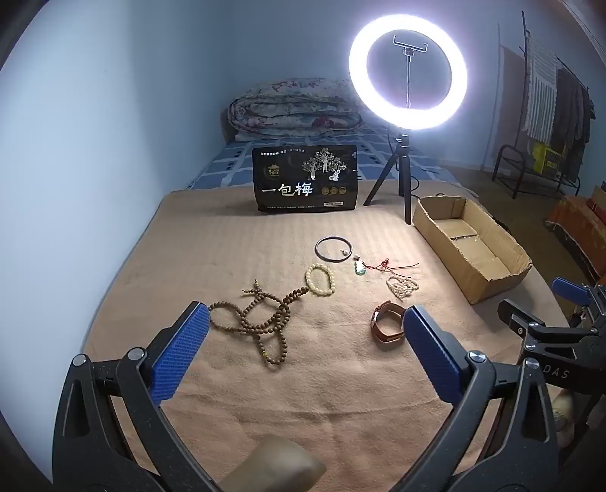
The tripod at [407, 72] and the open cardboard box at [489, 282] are 41.5 cm apart.
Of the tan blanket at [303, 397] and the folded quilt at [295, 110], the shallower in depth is the tan blanket.
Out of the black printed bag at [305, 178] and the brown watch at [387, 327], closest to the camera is the brown watch.
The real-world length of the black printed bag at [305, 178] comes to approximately 23.6 cm.
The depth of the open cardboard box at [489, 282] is 26.9 cm.
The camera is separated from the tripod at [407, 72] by 34.6 cm.
